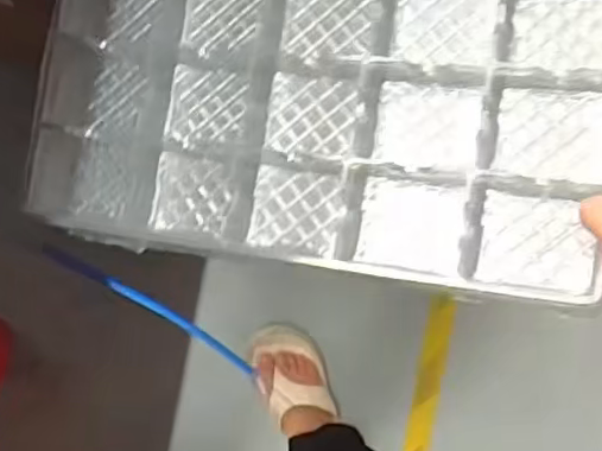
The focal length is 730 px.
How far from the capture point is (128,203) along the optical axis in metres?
0.609

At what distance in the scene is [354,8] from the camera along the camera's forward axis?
22.06 inches

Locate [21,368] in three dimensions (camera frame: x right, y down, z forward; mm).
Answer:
(-426, 220, 1143)

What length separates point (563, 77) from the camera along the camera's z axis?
0.476 meters

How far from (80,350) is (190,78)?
705 mm

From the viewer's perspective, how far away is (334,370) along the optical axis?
1226 millimetres

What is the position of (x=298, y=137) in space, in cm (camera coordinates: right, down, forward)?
(-0.1, -6.9, 56.7)

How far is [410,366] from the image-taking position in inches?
48.13

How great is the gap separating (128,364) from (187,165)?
0.684 meters

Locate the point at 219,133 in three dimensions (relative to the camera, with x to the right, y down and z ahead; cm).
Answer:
(-6.5, -7.4, 59.3)

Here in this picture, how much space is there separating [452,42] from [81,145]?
12.66 inches

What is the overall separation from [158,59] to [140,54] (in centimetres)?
1.6

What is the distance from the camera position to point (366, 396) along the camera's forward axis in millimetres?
1227

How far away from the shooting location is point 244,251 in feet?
1.864

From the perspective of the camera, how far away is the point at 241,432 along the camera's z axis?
1.192 meters

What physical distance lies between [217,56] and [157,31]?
5.7cm

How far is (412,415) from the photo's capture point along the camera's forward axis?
121.9 centimetres
